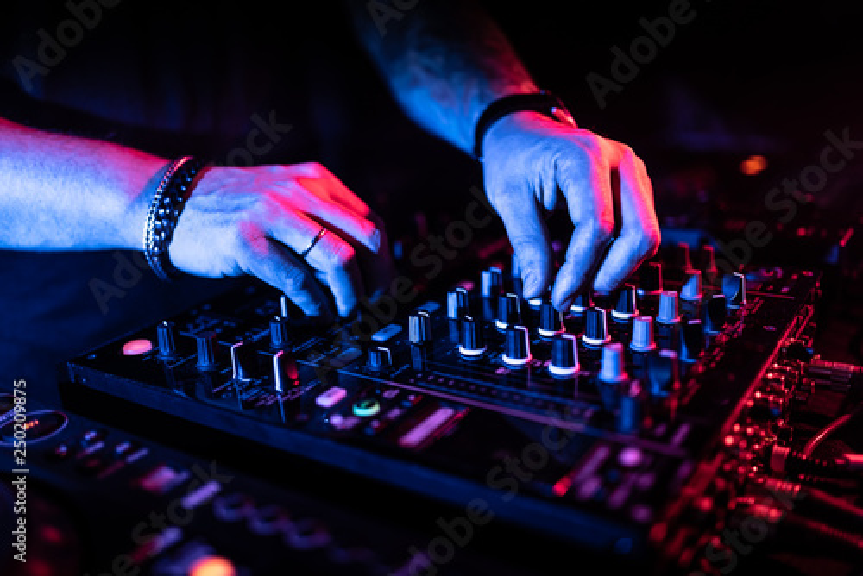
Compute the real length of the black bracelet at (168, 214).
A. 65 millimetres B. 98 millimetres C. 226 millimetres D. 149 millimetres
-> A
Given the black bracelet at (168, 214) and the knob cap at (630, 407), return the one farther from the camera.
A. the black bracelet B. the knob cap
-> A
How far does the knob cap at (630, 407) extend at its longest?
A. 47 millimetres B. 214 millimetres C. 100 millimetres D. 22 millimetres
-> D
